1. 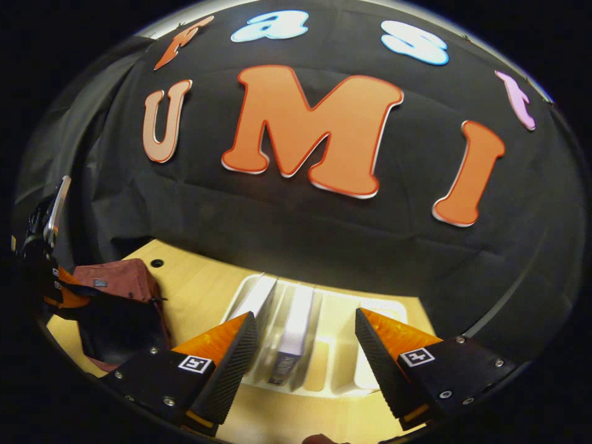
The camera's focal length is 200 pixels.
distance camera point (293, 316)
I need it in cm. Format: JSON {"answer_cm": 25.5}
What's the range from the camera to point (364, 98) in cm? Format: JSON {"answer_cm": 32.2}
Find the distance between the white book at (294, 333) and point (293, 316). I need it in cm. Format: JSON {"answer_cm": 3.6}
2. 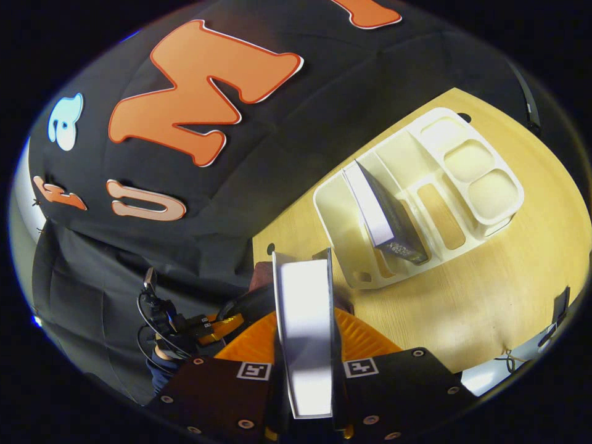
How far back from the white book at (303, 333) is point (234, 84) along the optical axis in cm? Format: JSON {"answer_cm": 17.1}
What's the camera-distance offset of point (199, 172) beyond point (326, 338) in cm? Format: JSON {"answer_cm": 36.3}
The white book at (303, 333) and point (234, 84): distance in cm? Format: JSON {"answer_cm": 42.2}
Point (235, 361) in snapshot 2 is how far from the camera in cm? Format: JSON {"answer_cm": 6.4}
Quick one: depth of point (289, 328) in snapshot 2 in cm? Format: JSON {"answer_cm": 10.3}
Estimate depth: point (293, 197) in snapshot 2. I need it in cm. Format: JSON {"answer_cm": 71.1}
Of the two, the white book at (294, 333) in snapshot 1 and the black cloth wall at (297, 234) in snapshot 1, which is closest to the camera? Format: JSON {"answer": "white book"}
